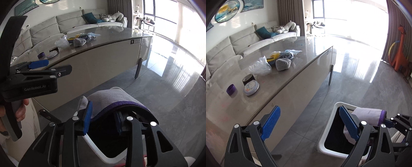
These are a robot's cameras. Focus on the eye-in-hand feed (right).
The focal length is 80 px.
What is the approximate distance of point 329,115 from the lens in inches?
21.44

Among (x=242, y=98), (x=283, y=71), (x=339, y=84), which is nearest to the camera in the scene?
(x=242, y=98)

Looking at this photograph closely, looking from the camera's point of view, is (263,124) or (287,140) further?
(287,140)

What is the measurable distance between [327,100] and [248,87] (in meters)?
0.58

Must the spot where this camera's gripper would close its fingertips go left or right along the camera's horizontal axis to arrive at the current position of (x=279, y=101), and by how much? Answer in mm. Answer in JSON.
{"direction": "left", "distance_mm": 87}

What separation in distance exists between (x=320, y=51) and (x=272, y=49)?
1.208 feet

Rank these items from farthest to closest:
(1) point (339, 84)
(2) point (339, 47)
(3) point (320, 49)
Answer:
(2) point (339, 47) > (1) point (339, 84) > (3) point (320, 49)

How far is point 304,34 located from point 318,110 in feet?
7.38

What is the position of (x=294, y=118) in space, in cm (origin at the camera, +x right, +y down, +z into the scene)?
(-7.0, 15.6, 35.7)

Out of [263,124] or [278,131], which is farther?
[278,131]

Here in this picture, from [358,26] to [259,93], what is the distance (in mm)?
3926

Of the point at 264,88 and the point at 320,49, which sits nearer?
the point at 264,88

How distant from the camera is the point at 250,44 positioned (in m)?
1.24

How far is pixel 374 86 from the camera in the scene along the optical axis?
0.72 meters

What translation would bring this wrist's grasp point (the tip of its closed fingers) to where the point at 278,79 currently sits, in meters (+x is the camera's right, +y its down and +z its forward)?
(-0.096, -0.057, 0.099)

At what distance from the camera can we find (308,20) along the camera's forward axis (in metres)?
2.47

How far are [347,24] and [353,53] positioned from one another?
2156 mm

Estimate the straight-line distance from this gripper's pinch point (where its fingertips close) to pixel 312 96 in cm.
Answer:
33.5

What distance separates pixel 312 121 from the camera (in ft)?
1.72

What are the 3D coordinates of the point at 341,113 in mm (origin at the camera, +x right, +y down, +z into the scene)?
(46, 39, 101)

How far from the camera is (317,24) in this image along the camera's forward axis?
2595 millimetres

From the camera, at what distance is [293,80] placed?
248 mm

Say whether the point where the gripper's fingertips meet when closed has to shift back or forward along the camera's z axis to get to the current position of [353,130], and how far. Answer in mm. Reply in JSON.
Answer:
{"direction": "back", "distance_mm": 65}

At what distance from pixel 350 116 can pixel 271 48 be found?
2.180 ft

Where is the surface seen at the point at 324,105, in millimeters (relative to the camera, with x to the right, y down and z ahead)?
(123, 152, 616)

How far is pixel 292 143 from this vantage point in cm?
40.4

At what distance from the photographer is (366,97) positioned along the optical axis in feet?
2.04
